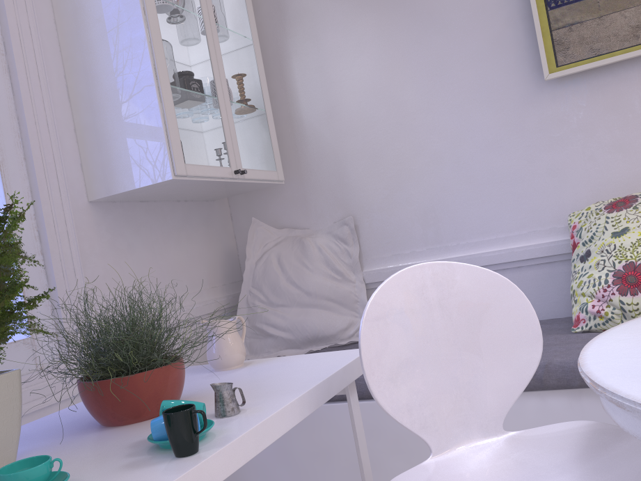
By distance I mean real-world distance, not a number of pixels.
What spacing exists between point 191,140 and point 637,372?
1.64 metres

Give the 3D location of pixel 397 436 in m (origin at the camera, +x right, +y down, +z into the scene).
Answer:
(0.25, 0.64, 2.01)

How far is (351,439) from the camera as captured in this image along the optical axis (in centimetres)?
208

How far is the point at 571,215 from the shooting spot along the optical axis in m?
2.38

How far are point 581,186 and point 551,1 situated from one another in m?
0.72

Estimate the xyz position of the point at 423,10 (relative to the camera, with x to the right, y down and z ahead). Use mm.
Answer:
(436, -973, 2639)

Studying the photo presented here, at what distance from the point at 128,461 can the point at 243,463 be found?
0.64ft

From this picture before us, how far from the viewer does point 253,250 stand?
284cm

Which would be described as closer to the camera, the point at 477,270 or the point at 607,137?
the point at 477,270

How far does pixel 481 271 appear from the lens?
4.60 ft

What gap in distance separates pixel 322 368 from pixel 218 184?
3.59 feet

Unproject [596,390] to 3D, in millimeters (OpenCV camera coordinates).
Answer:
(435, 236, 976)

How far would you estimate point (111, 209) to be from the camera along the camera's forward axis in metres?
2.32

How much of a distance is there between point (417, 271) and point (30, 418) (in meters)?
1.28

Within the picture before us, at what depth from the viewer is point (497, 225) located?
2.57 meters

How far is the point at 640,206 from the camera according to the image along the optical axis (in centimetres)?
211

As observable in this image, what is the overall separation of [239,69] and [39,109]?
0.85 m

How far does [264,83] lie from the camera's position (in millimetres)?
2790

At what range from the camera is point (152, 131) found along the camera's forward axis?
82.2 inches

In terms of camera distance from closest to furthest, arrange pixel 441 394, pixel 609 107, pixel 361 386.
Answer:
1. pixel 441 394
2. pixel 361 386
3. pixel 609 107

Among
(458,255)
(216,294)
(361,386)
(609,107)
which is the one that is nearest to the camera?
(361,386)

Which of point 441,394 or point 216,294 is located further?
point 216,294

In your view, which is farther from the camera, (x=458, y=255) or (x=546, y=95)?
(x=458, y=255)
